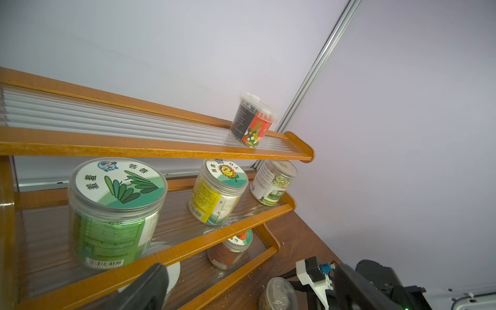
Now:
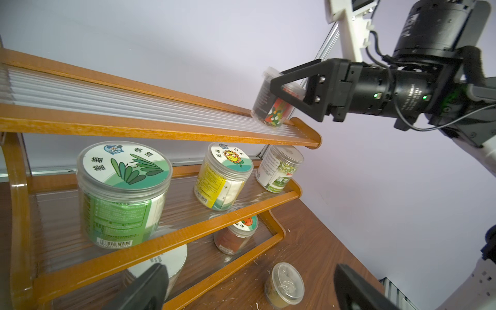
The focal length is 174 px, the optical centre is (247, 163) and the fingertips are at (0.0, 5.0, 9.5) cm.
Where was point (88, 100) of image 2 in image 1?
[84, 119]
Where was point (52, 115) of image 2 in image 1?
[47, 136]
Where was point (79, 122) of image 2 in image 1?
[76, 143]
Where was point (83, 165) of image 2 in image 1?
[75, 184]
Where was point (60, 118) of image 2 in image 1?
[56, 140]
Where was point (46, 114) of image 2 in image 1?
[42, 136]
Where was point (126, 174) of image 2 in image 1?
[120, 192]
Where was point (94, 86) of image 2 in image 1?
[90, 104]
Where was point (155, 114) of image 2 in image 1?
[151, 131]
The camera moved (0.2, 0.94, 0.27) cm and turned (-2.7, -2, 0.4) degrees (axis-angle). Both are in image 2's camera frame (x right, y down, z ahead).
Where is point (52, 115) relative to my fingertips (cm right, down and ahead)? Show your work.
Match in image 1: (47, 136)
Lens distortion: small
With the camera's turn undone = (47, 136) rotated by (2.7, 2, -0.4) degrees = (59, 130)
Shift in y = 130 − 115 = 15 px
Pixels from centre = 130 − 163 = -33 px
Depth = (focal length × move down − pixels from centre × move ahead) ÷ shift = (174 × 0.94 − (-33) × 0.27) ÷ 15 = (163.56 − (-8.91)) ÷ 15 = 172.47 ÷ 15 = 11.5 cm
Right of the camera = (x − centre x) × depth ÷ focal length = (52 − 247) × 11.5 ÷ 174 = -12.9 cm
Down from the camera = (y − centre y) × depth ÷ focal length = (115 − 163) × 11.5 ÷ 174 = -3.2 cm
Offset = (right, down, depth) − fingertips = (-12.9, -3.2, 11.5) − (0.0, 5.0, 9.5) = (-12.9, -8.2, 2.0) cm
Would closing now pinch that exact spot? no
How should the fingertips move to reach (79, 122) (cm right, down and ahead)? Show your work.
Match in image 1: (76, 143)
Lens distortion: small
With the camera's turn undone = (76, 143) rotated by (2.7, 2, -0.4) degrees = (86, 137)
Shift in y = 137 − 122 = 15 px
Pixels from centre = 137 − 163 = -26 px
Depth = (focal length × move down − pixels from centre × move ahead) ÷ shift = (174 × 0.94 − (-26) × 0.27) ÷ 15 = (163.56 − (-7.02)) ÷ 15 = 170.58 ÷ 15 = 11.4 cm
Right of the camera = (x − centre x) × depth ÷ focal length = (79 − 247) × 11.4 ÷ 174 = -11.0 cm
Down from the camera = (y − centre y) × depth ÷ focal length = (122 − 163) × 11.4 ÷ 174 = -2.7 cm
Offset = (right, down, depth) − fingertips = (-11.0, -2.7, 11.4) − (0.0, 5.0, 9.5) = (-11.0, -7.7, 1.9) cm
Would closing now pinch that exact spot? no
